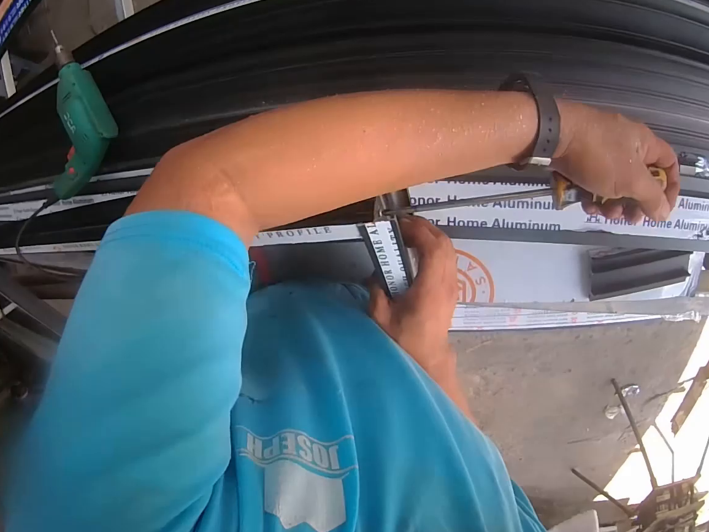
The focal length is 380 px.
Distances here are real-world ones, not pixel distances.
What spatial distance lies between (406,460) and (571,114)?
0.802 feet

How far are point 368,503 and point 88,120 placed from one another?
0.592m

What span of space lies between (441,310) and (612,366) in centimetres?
158.7

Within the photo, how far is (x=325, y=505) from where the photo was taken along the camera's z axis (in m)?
0.165

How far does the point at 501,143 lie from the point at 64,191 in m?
0.658

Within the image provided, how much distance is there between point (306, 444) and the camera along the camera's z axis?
200mm

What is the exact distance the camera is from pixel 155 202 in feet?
0.592

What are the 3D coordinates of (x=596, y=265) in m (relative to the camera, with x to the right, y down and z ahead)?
(0.340, 0.004, 0.448)

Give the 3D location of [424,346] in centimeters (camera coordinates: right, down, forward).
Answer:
(7.3, 8.2, 37.7)

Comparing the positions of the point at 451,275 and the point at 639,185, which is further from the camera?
the point at 451,275

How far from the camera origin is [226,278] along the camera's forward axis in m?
0.179

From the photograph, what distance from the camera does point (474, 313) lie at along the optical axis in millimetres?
1406

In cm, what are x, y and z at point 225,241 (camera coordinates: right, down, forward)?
(-6.5, -1.2, 18.5)

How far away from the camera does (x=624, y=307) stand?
0.503 m

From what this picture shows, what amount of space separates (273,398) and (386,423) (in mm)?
82

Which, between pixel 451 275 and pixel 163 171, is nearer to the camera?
pixel 163 171

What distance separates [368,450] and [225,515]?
113 mm

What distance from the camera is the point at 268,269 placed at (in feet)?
2.086

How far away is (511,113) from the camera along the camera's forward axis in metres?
0.200

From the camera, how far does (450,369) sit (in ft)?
1.374
